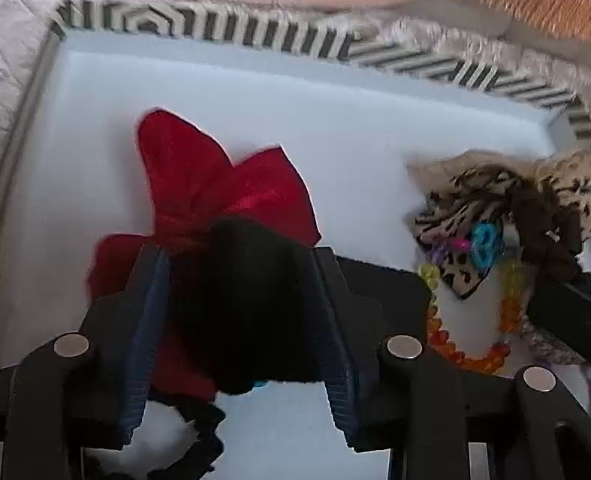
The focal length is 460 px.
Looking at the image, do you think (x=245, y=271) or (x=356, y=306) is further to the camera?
(x=245, y=271)

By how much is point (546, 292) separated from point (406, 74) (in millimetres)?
139

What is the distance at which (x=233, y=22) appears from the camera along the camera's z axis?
202 millimetres

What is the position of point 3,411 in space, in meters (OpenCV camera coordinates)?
(-0.049, 0.033, 0.066)

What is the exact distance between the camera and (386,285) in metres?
0.16

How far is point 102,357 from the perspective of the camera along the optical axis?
3.06 inches

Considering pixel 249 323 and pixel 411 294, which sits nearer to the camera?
pixel 249 323

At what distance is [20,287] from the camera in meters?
0.15

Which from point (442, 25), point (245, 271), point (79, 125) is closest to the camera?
point (245, 271)

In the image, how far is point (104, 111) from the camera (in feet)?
0.64

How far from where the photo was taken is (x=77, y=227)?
170mm

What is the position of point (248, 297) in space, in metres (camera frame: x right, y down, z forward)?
(-0.012, 0.016, 0.126)

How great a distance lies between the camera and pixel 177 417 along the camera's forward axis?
0.502 ft

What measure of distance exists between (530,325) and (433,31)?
8.59 inches

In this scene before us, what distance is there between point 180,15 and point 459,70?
0.16 metres

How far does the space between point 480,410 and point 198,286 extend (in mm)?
90

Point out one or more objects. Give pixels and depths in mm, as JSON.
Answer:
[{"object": "red bow", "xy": [218, 185], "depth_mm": 169}, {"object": "striped tray", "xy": [240, 31], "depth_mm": 207}]

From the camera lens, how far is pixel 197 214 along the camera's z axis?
16.1 centimetres
